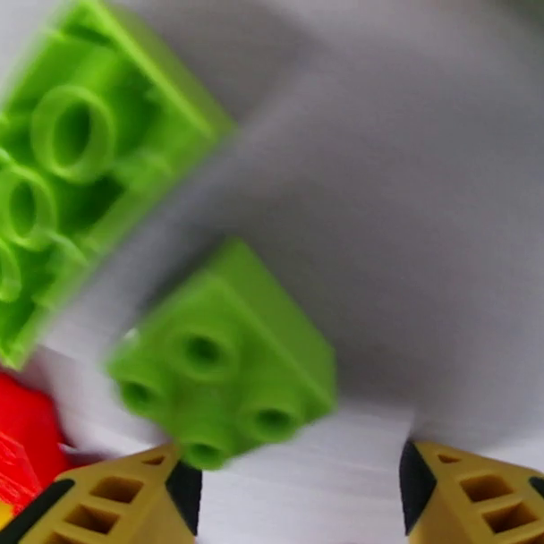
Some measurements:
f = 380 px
| L/R offset to the larger overturned green brick @ (59, 198) | left 3.8 cm |
| L/R of the small green brick @ (229, 368) w.r.t. gripper | left |
| distance camera to the small green brick @ (229, 368) | 5.2 cm |
| gripper-frame up/down to the small green brick @ (229, 368) | up 4.9 cm |
